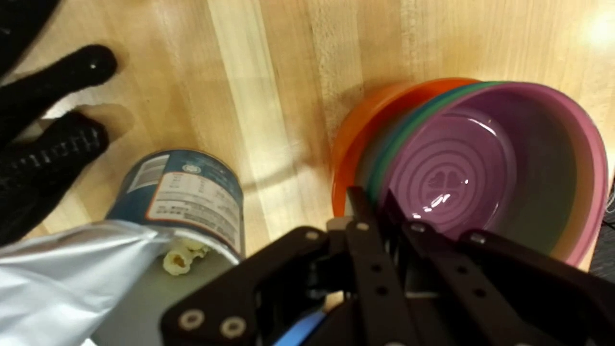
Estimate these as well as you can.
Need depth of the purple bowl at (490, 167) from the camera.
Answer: From the lens, the purple bowl at (490, 167) is about 20.0 cm away.
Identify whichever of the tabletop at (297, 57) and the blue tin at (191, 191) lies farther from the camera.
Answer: Measured from the camera, the farther of the tabletop at (297, 57) and the blue tin at (191, 191) is the tabletop.
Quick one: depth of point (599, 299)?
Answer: Looking through the camera, point (599, 299) is about 9.2 cm away.
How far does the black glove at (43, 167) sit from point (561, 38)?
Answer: Measured in 3D, the distance from point (561, 38) to the black glove at (43, 167) is 31.3 cm.
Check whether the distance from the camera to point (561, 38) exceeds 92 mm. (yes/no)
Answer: Yes
